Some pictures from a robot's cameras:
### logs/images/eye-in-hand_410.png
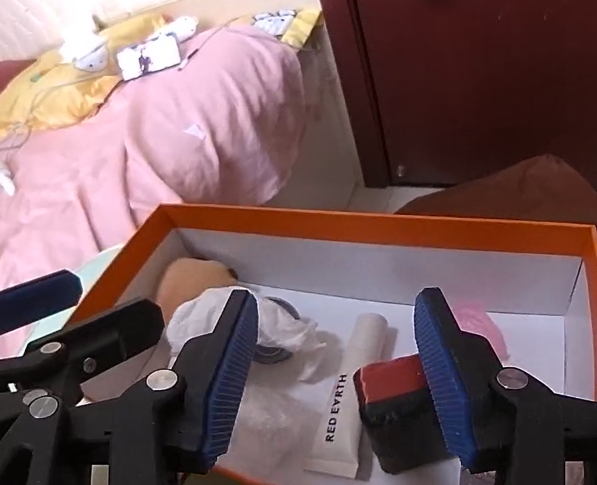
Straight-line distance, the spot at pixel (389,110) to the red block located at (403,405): 864 mm.
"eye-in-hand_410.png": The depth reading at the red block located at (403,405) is 127 mm.
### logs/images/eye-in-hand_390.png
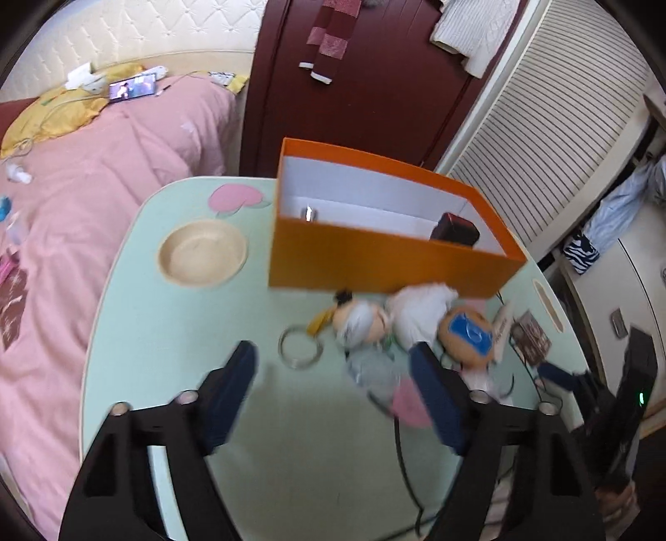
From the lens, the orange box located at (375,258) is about 171 mm away.
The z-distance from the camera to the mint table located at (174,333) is 145 mm.
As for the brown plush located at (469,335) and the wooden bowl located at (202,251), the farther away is the wooden bowl.
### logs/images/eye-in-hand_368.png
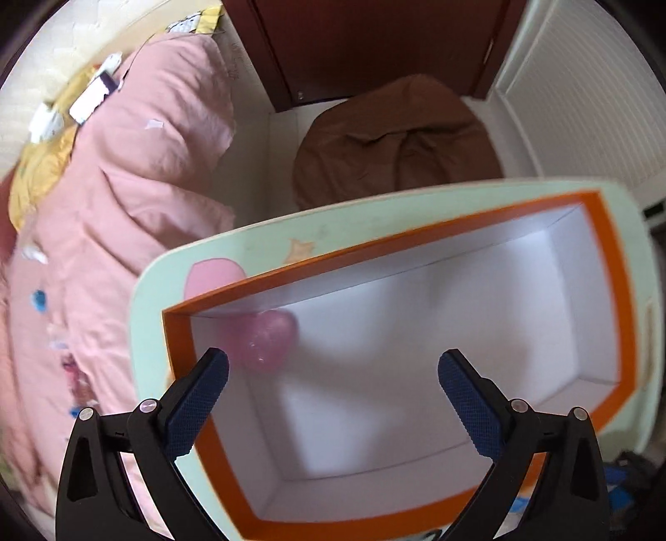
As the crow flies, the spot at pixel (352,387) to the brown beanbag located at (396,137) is 497 mm.
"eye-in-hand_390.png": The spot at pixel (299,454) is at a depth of 121 mm.
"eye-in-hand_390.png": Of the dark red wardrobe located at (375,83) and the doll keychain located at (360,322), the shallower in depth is the doll keychain.
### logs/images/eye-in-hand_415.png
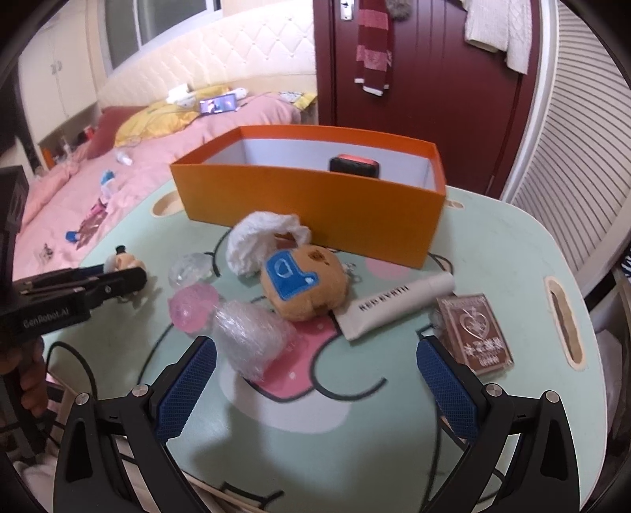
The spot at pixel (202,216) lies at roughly 226 mm from the camera.
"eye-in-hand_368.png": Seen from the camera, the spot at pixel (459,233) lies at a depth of 103 mm.
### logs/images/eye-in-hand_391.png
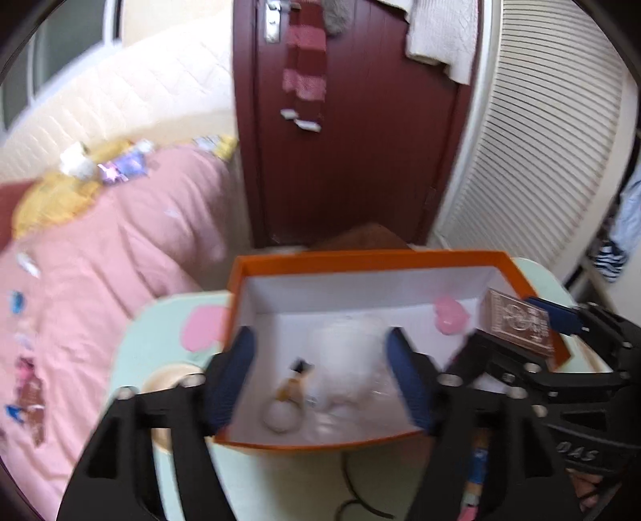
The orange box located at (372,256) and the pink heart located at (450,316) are 102 mm apart.
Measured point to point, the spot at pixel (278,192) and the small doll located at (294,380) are 798 mm apart.
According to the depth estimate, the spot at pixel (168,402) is 61 mm from the camera.
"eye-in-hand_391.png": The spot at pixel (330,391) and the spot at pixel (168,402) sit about 94 mm from each other.
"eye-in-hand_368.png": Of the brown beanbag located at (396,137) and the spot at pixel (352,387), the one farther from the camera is the brown beanbag located at (396,137).
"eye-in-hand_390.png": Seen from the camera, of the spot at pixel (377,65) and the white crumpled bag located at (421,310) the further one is the spot at pixel (377,65).
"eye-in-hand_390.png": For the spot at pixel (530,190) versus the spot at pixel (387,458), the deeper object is the spot at pixel (530,190).
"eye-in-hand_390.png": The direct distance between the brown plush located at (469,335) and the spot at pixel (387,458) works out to 107 mm.
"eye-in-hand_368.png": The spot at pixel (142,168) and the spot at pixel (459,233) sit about 361 mm from each other.
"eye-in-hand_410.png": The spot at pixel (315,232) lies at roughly 206 mm from the camera.
